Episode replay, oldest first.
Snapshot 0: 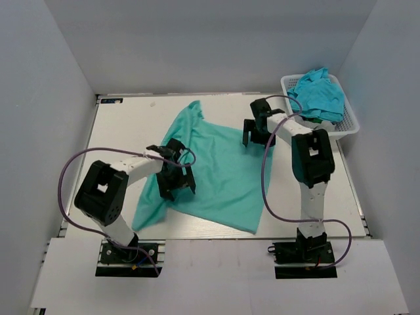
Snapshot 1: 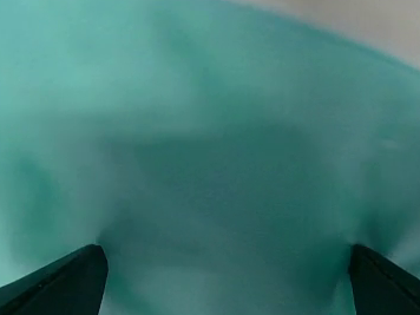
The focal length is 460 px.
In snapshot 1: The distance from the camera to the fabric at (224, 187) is 13.7 centimetres.
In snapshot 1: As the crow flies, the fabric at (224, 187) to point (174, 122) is 2.4 centimetres.
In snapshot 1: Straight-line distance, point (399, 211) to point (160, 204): 7.3 centimetres.
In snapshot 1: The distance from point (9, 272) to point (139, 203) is 5.5 centimetres.
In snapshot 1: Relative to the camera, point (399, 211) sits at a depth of 13.5 centimetres.
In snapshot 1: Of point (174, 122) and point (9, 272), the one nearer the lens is point (174, 122).
